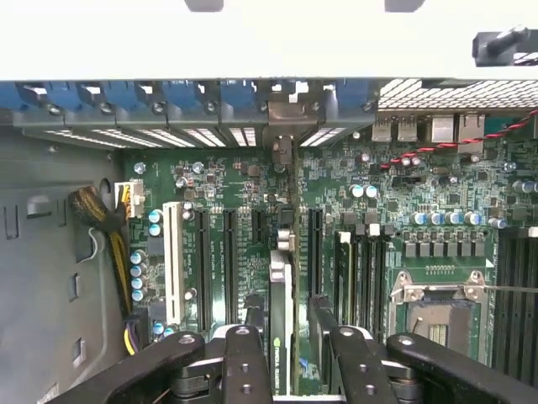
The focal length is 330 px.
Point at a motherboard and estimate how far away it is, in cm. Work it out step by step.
Pixel: (385, 227)
Endpoints: (131, 283), (498, 237)
Apparent size = √((498 - 131)² + (283 - 237)²) = 370 px
True size ≈ 27.3 cm
Depth = focal length · true size / apparent size = 330 · 27.3 / 370 = 24.3 cm
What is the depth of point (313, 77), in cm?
8.9
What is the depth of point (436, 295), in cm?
24.7
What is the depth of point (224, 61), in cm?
8.7
